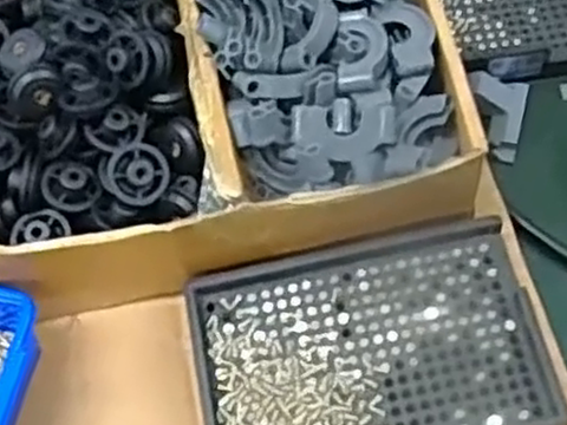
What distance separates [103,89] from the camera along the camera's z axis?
352mm

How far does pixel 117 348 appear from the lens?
383mm

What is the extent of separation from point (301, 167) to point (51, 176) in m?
0.099

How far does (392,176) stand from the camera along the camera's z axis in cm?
34.1

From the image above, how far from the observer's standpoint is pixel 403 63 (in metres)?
0.354

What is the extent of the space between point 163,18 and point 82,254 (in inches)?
4.11

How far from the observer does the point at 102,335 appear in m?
0.386

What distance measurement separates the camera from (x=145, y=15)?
367mm

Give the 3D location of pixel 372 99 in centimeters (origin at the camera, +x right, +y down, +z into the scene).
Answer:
(3.5, -4.5, 34.9)

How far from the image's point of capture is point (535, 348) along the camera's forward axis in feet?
1.163

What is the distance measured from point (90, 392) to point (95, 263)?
0.053m

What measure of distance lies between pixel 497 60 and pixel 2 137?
0.230 meters

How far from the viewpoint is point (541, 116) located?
427 millimetres

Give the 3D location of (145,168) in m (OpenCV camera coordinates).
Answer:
(-0.053, -0.017, 0.345)

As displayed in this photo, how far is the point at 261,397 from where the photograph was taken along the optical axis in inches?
13.99

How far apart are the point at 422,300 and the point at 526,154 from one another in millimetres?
98

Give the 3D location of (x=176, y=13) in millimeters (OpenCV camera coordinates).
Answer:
(-45, -84, 373)

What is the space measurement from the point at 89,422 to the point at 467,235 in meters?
0.175
